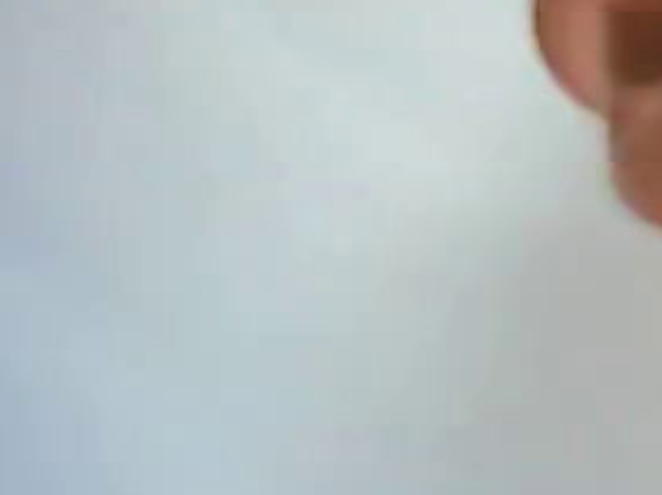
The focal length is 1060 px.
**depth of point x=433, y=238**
159 millimetres

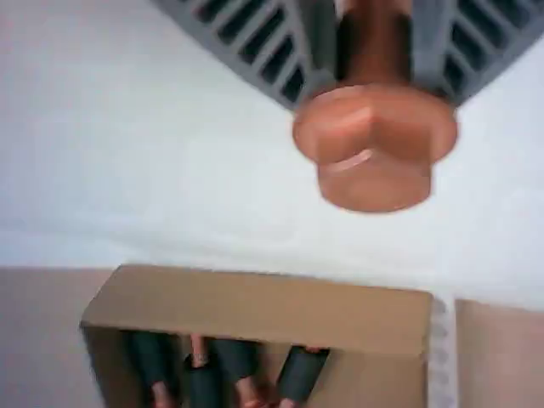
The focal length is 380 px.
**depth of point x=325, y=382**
261 millimetres

